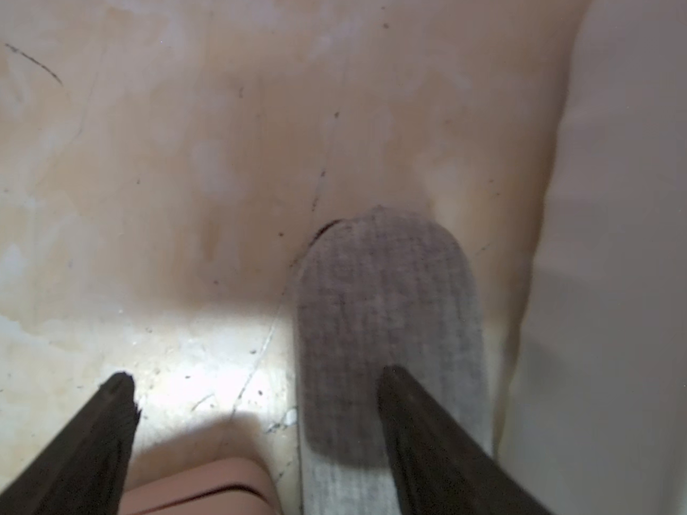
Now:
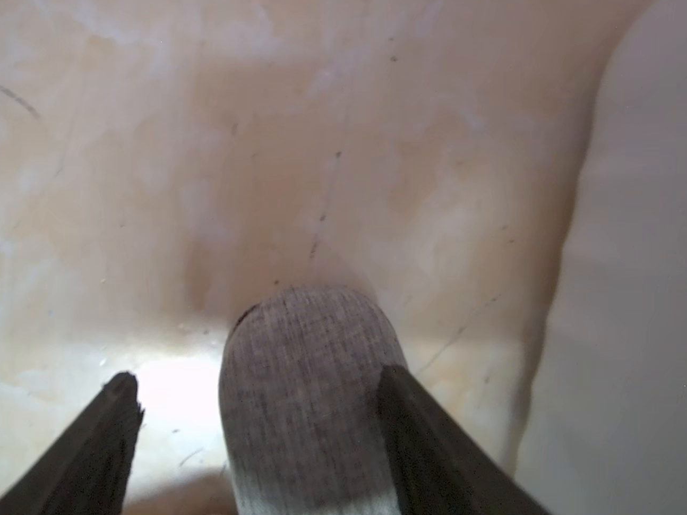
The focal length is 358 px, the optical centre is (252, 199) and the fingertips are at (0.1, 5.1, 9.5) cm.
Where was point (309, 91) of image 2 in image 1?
[309, 56]
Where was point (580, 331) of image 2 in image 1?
[566, 269]
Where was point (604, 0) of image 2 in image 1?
out of view
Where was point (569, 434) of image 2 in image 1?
[558, 362]
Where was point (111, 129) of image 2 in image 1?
[128, 93]
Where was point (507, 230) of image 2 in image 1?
[493, 184]
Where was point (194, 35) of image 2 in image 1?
[203, 7]
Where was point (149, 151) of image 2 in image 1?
[163, 113]
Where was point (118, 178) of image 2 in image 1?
[134, 138]
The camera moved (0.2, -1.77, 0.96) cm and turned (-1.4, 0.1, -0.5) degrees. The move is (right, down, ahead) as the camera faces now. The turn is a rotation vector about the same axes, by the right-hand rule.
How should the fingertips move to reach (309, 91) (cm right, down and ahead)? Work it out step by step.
Same point in image 1: (309, 56)
Lens distortion: small, but non-square pixels can throw off triangulation
Estimated depth ≈ 11.9 cm
Right of the camera ≈ 1.9 cm
Down from the camera ≈ -3.3 cm
From the fingertips = (right, down, depth) − fingertips = (1.9, -3.3, 11.9) − (0.1, 5.1, 9.5) = (1.8, -8.4, 2.4) cm
Between the fingers? no
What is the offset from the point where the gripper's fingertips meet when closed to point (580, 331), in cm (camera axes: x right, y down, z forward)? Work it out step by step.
Same point in image 1: (566, 269)
Lens distortion: small
Without the rotation = (566, 269) rotated by (1.4, -0.1, 0.5) degrees = (563, 263)
Shift in y = 263 − 331 = -68 px
Pixels from centre = 263 − 199 = 64 px
Depth = (focal length × move down − pixels from centre × move ahead) / shift = (358 × (-1.77) − 64 × 0.96) / (-68) = (-633.66 − 61.44) / (-68) = -695.1 / (-68) = 10.2 cm
Right of the camera ≈ 9.4 cm
Down from the camera ≈ 3.5 cm
From the fingertips = (right, down, depth) − fingertips = (9.4, 3.5, 10.2) − (0.1, 5.1, 9.5) = (9.3, -1.6, 0.7) cm
Between the fingers? no
